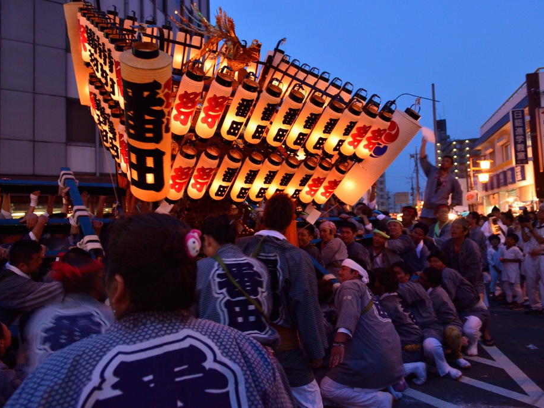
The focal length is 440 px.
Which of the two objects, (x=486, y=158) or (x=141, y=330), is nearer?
(x=141, y=330)

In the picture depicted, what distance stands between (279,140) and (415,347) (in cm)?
323

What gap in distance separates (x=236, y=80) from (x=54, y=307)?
4.95 m

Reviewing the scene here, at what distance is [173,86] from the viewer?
21.7 ft

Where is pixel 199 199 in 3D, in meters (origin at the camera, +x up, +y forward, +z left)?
(0.07, 6.48, 1.07)

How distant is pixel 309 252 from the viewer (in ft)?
20.7

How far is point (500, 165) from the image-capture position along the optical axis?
28.9 metres

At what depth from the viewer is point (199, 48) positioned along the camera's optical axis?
7.25m

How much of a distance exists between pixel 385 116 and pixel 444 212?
8.76ft

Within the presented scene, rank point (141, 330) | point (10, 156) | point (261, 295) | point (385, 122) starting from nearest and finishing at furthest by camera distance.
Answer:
point (141, 330) < point (261, 295) < point (385, 122) < point (10, 156)

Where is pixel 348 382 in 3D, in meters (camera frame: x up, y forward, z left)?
(-1.70, 4.23, -0.73)

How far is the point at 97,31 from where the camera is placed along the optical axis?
6309mm

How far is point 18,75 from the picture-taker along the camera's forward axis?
16016mm

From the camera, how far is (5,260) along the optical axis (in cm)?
472

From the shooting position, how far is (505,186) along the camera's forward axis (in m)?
27.6

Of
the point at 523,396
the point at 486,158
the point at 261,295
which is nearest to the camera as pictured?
the point at 261,295

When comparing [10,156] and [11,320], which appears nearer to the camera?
[11,320]

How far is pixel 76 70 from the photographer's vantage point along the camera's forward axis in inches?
336

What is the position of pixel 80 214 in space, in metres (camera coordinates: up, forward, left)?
(-0.15, 5.91, 2.59)

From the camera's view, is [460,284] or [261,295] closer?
[261,295]

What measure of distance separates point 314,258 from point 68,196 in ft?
14.5

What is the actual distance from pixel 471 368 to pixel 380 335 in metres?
2.56

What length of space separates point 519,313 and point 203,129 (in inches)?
311
